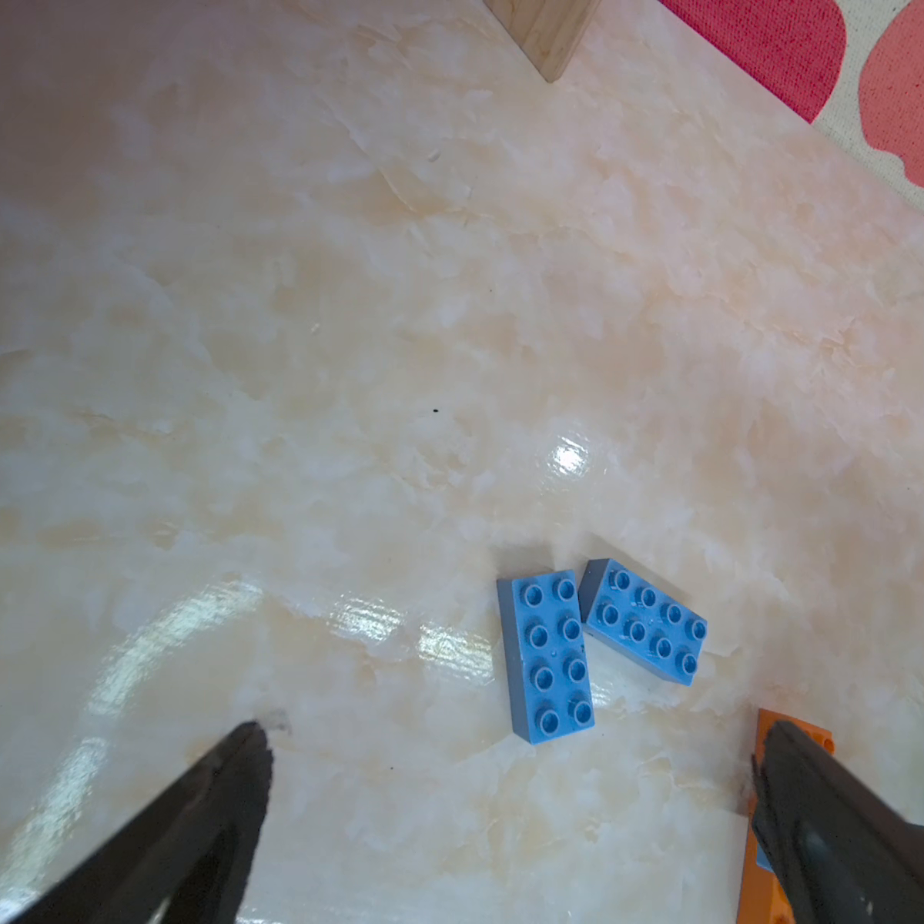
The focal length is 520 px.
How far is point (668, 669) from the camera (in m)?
0.247
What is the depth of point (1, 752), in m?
0.166
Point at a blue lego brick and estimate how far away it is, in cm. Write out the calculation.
Position in the image: (552, 710)
Edge pixels: (506, 663), (584, 653)
Size in pixels = sqrt((584 - 506)**2 + (663 - 653)**2) = 79 px
Actual size ~ 3.5 cm
Depth = focal length * actual size / size in pixels = 520 * 3.5 / 79 = 23.0 cm
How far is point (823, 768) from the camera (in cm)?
8.0
